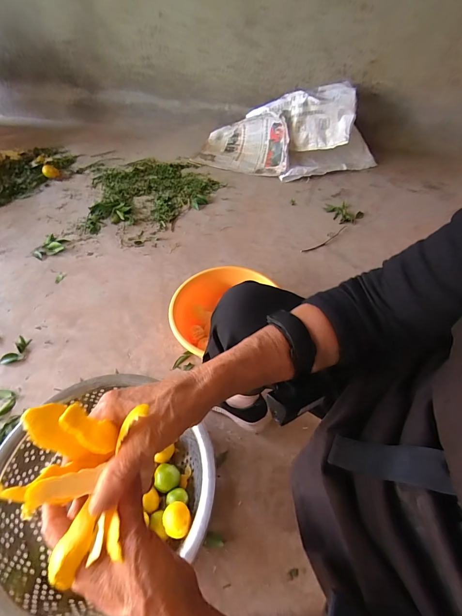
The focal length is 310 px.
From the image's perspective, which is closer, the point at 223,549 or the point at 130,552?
the point at 130,552

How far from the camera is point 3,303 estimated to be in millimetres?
1007

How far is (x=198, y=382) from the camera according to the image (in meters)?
0.267

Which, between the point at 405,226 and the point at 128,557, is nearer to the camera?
the point at 128,557

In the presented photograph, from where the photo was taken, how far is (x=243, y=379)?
0.956 feet

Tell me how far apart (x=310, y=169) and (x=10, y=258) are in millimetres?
1321

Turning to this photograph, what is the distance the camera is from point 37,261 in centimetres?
114.1

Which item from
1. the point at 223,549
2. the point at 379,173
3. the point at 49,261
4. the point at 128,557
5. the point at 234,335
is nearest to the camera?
the point at 128,557

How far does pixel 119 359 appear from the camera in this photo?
0.887 meters

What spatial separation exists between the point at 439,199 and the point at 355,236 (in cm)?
48.1

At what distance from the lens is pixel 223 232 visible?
123.6 cm

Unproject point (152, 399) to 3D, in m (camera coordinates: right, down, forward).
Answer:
(-0.063, 0.074, 0.252)

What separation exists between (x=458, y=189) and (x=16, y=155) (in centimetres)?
211.2

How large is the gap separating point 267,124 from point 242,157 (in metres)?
0.185

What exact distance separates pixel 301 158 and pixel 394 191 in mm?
448

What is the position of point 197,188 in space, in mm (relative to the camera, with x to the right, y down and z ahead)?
(-151, -547, 1422)

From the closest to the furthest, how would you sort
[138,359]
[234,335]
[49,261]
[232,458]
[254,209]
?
1. [234,335]
2. [232,458]
3. [138,359]
4. [49,261]
5. [254,209]

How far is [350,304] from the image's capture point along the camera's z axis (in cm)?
32.6

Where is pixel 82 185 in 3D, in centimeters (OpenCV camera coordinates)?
(-68.9, -57.0, 144.6)

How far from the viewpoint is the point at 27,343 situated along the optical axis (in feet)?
2.993

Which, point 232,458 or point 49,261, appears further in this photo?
point 49,261

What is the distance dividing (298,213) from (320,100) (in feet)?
1.817

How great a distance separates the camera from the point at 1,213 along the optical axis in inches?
50.29
